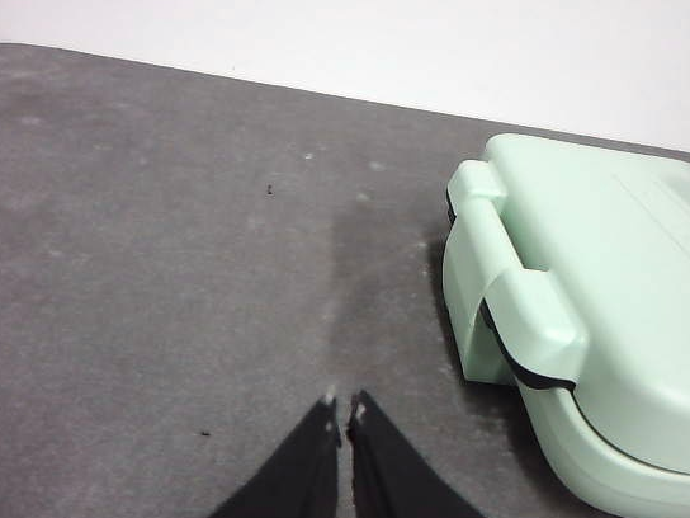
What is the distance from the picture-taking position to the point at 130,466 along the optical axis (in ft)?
0.749

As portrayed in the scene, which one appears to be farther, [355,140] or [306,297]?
[355,140]

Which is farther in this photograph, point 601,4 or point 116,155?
point 601,4

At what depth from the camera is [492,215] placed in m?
0.318

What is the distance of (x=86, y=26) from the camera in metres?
0.654

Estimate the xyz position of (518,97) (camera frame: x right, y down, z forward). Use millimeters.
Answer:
(211, -197, 710)

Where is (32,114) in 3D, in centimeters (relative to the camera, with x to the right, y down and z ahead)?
(-26.7, -12.3, 49.9)

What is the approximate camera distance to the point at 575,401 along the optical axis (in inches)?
8.89

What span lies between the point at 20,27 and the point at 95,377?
1.822 ft

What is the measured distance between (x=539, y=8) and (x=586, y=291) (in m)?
0.522

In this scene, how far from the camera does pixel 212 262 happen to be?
357mm

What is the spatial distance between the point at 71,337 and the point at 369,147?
0.358m

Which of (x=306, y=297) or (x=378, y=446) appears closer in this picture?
(x=378, y=446)

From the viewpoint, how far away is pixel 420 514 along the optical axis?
0.246 feet

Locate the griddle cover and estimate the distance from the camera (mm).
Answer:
(614, 312), 229 mm

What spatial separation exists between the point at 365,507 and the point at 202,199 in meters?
0.350

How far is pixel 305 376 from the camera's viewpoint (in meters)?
0.287

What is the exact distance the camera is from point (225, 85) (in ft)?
2.151
